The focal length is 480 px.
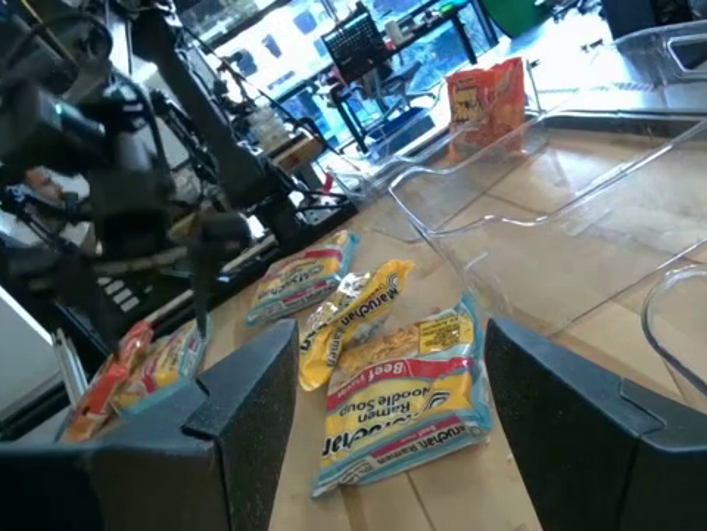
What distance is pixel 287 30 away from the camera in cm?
325.6

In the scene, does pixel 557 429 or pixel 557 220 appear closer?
pixel 557 429

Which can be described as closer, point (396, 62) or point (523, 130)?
point (523, 130)

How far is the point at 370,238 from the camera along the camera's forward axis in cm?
55.4

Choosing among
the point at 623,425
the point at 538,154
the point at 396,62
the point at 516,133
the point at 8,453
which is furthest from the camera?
the point at 396,62

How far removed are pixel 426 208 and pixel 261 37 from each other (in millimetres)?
3182

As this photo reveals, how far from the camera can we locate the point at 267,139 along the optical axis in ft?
2.38

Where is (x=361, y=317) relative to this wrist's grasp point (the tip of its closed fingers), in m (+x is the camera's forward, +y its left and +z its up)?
(0.286, 0.005, -0.025)

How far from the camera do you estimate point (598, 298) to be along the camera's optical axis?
0.30 m

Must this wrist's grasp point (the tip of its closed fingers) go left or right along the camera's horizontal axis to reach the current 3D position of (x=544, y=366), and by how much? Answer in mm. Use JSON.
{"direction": "right", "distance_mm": 21}

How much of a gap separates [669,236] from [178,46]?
1.979 ft

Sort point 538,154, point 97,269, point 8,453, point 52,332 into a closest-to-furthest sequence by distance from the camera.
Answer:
point 8,453, point 97,269, point 538,154, point 52,332

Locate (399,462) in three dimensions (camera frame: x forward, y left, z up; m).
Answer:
(0.280, -0.027, -0.115)

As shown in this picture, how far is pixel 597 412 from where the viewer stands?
6.8cm

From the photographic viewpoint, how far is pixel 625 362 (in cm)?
25.8

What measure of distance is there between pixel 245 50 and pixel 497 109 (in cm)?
311.7

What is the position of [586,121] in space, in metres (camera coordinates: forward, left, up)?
(0.531, -0.261, 0.161)

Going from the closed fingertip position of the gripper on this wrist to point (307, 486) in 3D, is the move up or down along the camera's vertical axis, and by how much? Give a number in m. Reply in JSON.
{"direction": "down", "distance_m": 0.123}

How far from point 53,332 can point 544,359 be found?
0.76 metres

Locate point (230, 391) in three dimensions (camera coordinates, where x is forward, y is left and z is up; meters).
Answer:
(0.071, 0.018, -0.019)

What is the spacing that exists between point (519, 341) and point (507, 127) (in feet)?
1.84

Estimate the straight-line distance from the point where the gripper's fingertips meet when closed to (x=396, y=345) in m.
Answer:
0.24

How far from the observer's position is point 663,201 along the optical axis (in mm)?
346

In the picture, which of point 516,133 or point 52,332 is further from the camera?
point 52,332

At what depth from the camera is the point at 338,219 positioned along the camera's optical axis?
0.71m

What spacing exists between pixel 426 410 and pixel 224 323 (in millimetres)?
357

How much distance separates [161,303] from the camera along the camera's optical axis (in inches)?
30.88
